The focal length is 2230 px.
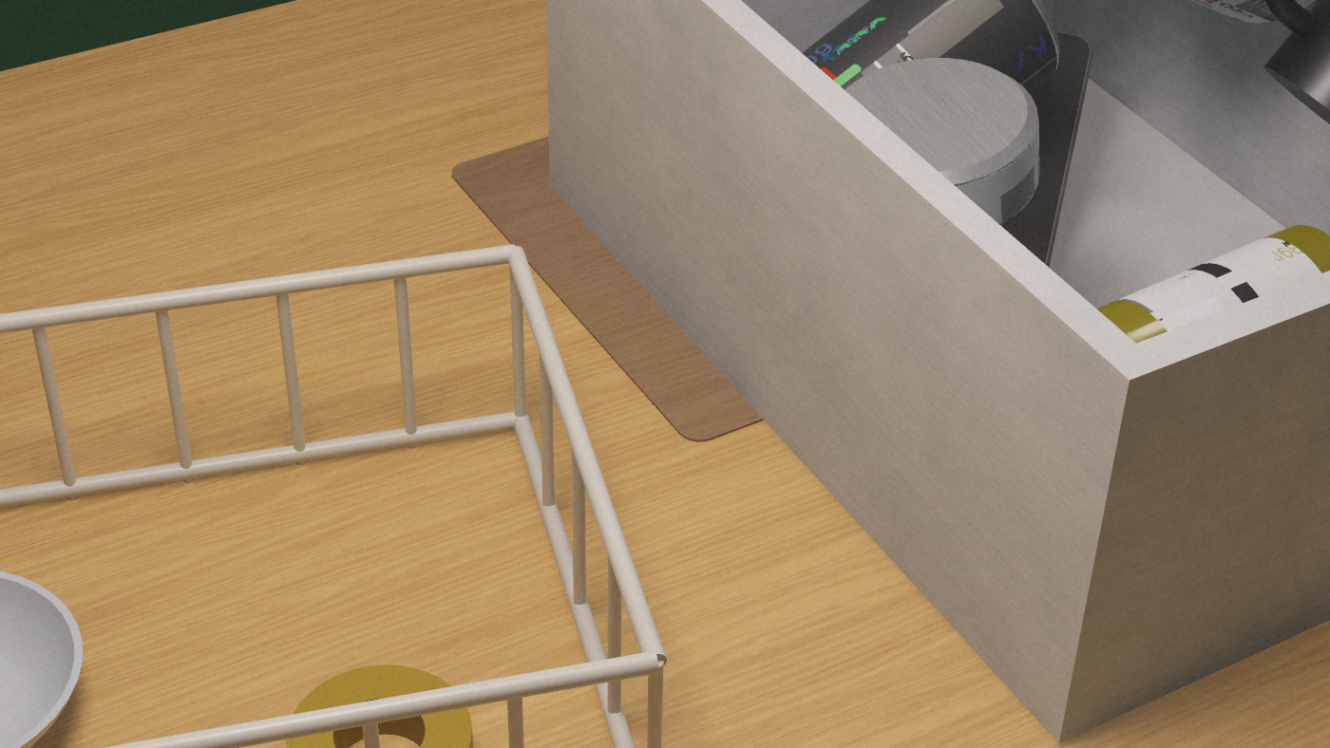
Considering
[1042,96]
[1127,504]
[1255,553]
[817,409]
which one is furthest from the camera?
[1042,96]

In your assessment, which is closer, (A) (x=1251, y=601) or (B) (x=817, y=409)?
(A) (x=1251, y=601)

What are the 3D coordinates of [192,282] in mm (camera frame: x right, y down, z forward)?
(-213, -41, 1008)

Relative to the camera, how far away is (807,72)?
2.730ft

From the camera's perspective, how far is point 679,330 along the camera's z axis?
3.231ft

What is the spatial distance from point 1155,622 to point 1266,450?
0.075m

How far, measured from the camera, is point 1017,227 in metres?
1.000

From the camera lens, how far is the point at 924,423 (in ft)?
2.685

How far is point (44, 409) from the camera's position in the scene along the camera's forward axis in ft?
3.079

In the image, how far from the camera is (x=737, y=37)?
33.67 inches

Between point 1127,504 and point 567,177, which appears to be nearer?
point 1127,504

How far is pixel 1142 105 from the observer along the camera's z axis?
3.660 feet

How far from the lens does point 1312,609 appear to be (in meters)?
0.842

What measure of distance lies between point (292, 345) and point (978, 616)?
285mm

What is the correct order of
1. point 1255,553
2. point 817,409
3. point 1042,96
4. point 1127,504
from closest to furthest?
point 1127,504 → point 1255,553 → point 817,409 → point 1042,96

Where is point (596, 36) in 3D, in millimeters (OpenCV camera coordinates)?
(-30, -147, 970)

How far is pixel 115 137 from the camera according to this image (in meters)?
1.098

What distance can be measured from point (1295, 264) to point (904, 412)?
0.506ft

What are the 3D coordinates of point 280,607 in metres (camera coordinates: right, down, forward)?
(-0.147, 0.089, 0.851)

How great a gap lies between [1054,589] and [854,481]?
12.8 centimetres

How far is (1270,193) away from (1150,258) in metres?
0.073

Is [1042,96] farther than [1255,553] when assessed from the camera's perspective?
Yes

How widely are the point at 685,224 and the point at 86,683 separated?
0.311 m
